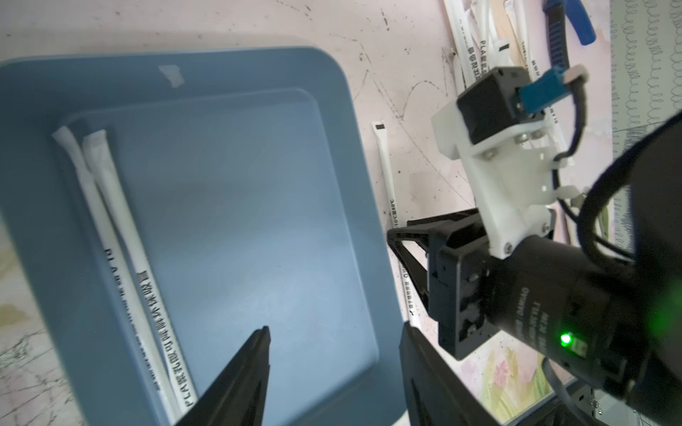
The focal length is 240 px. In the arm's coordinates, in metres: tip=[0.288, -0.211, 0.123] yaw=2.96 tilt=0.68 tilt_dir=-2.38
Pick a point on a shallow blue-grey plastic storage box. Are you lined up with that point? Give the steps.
Shallow blue-grey plastic storage box: pixel (238, 149)
Where the gripper would land if it went straight down: (282, 285)
Gap right in the picture ~ -0.034 m
Gap up in the picture ~ 0.096 m
Picture right, in the arm's axes = (cos(yaw), sin(yaw)) = (cos(2.96), sin(2.96)) = (-0.984, 0.181)
Picture up, in the arm's axes = (-sin(yaw), cos(yaw)) = (-0.181, -0.984)
Move = gap right * picture right + gap up * picture up = -0.034 * (-0.984, 0.181) + 0.096 * (-0.181, -0.984) = (0.016, -0.101) m
Target = tip + move = (0.288, -0.211) + (0.016, -0.101) = (0.304, -0.312) m
Length of the move = sqrt(0.016**2 + (-0.101)**2) = 0.102 m
Lined up (within 0.02 m)? 0.102 >= 0.02, so no
